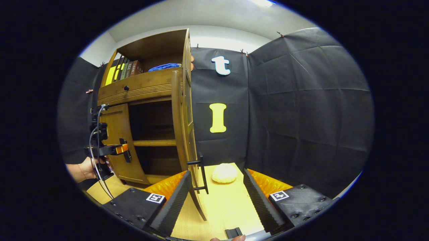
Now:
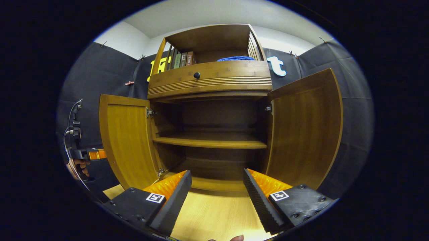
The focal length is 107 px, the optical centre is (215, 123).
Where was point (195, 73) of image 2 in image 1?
[125, 86]
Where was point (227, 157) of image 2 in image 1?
[172, 155]
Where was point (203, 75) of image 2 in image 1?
[131, 87]
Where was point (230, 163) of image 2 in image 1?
[176, 161]
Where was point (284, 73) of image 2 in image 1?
[228, 71]
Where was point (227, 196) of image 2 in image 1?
hidden
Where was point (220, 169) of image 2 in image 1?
[166, 167]
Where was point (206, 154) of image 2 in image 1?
[154, 153]
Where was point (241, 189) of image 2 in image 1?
hidden
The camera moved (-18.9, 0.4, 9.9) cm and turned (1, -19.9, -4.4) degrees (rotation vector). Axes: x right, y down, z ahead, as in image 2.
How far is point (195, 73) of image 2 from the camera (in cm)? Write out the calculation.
In image 1: (125, 86)
Lens distortion: too large to triangulate
Depth by eye ≈ 37.4 cm
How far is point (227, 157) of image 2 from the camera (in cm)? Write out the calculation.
In image 1: (172, 155)
Lens distortion: too large to triangulate
Depth by eye ≈ 83.0 cm
